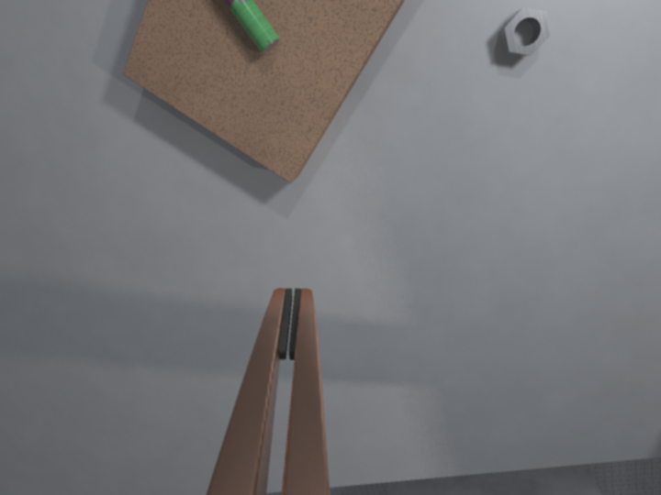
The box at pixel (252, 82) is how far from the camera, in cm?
It's 33.2 cm away.
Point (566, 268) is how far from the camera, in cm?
It's 40.2 cm away.
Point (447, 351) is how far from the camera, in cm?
It's 46.1 cm away.
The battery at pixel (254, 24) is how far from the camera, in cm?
It's 29.7 cm away.
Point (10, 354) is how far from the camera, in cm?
It's 55.8 cm away.
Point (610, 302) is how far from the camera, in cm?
It's 41.0 cm away.
